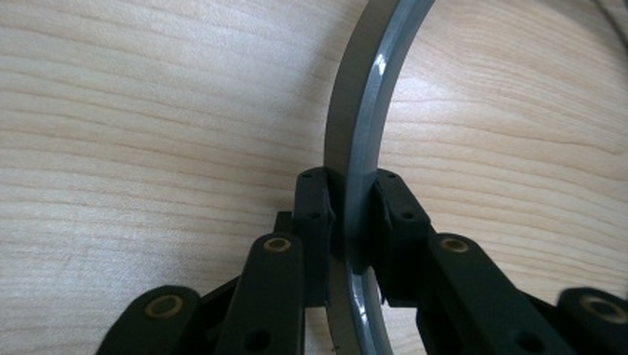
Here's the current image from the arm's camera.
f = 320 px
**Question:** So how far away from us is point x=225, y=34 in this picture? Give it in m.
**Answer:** Approximately 0.115 meters

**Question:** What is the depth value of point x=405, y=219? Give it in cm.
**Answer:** Approximately 7.6 centimeters

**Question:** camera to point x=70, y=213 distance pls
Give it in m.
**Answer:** Approximately 0.101 meters

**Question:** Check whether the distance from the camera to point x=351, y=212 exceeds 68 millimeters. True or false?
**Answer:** True

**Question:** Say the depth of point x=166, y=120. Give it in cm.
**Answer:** Approximately 11.0 centimeters

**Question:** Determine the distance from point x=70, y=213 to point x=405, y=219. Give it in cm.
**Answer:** Approximately 10.2 centimeters

